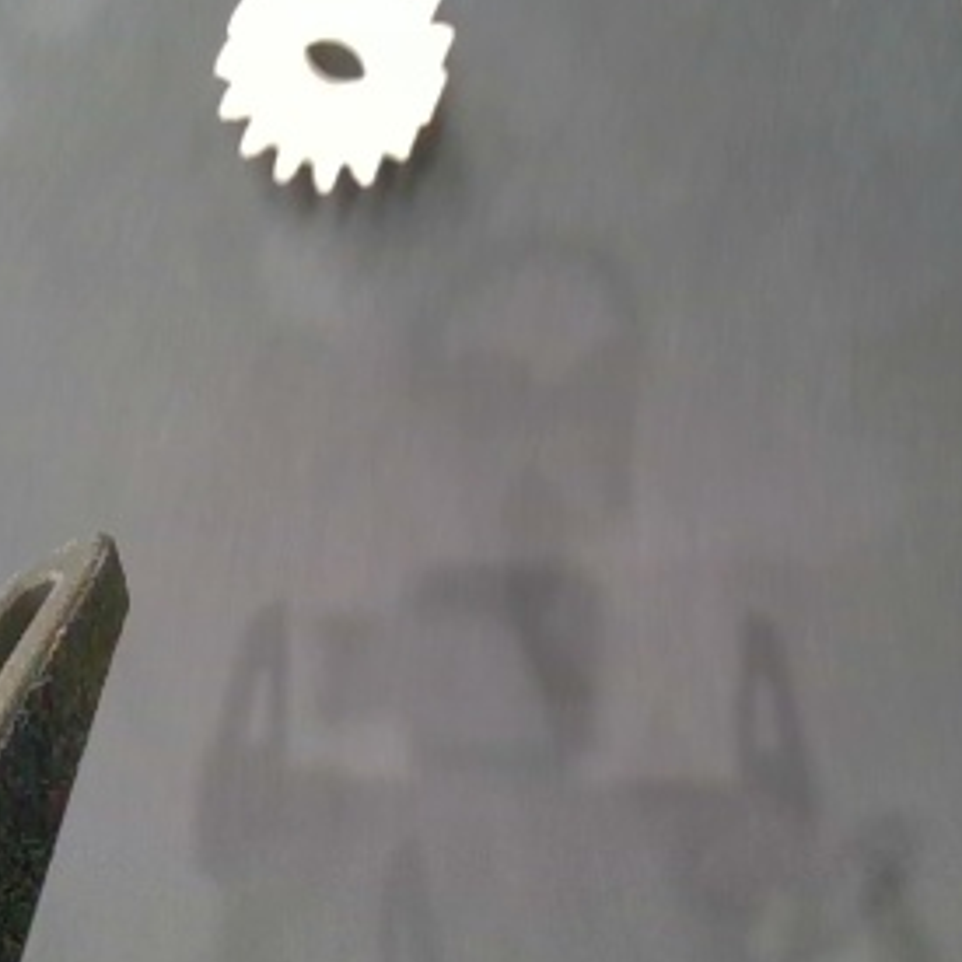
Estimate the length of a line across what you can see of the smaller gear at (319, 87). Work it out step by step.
Real size ≈ 4.2 cm
Endpoints: (229, 87), (442, 87)
Size in pixels = 442 - 229 = 213 px
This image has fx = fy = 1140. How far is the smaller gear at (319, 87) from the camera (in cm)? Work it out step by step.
Distance = focal length · real size / size in pixels = 1140 · 4.2 / 213 = 22.5 cm
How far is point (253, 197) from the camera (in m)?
0.241
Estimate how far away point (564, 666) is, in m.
0.249
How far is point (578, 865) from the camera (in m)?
0.251
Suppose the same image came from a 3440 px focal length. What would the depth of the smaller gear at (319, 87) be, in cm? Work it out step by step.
Distance = focal length · real size / size in pixels = 3440 · 4.2 / 213 = 67.8 cm
